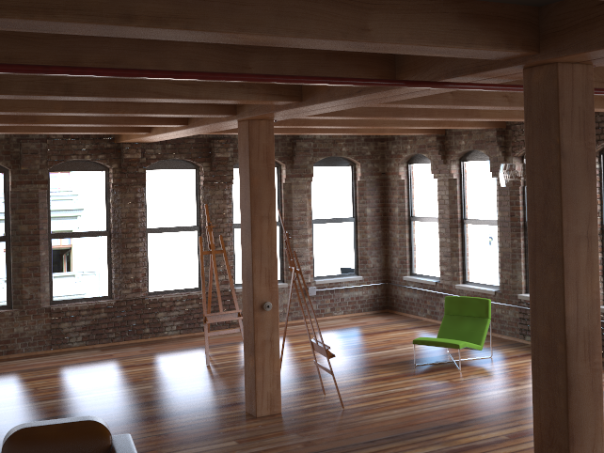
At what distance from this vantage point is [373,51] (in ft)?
14.4

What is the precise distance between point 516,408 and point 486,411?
1.10 feet

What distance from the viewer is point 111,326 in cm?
1293

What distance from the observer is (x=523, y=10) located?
14.9 feet

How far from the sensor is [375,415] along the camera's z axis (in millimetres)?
8675

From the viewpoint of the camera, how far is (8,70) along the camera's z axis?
13.5ft

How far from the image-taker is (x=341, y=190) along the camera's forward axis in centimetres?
1491

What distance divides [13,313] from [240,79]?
8.76m

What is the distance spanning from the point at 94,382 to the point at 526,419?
5.31 meters

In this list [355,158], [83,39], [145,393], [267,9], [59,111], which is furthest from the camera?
[355,158]

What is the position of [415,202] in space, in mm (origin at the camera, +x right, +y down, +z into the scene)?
(1998, -424, 14616)

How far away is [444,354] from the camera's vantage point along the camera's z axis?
11.5 metres

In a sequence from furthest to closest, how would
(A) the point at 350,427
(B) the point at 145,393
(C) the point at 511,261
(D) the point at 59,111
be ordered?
(C) the point at 511,261, (B) the point at 145,393, (A) the point at 350,427, (D) the point at 59,111

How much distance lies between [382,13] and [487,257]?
927 centimetres

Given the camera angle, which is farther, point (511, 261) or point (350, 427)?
point (511, 261)

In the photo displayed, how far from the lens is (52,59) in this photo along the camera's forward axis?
15.8ft

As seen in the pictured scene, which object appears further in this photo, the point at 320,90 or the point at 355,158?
the point at 355,158

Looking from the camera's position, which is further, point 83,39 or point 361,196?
point 361,196

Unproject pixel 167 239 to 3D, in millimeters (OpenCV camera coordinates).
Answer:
(-2139, 195, 13455)

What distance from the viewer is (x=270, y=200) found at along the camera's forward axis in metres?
8.74

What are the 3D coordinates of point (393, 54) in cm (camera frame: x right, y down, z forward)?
(66, -123, 590)

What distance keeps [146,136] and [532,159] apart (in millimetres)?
7358

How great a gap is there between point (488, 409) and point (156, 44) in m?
5.52
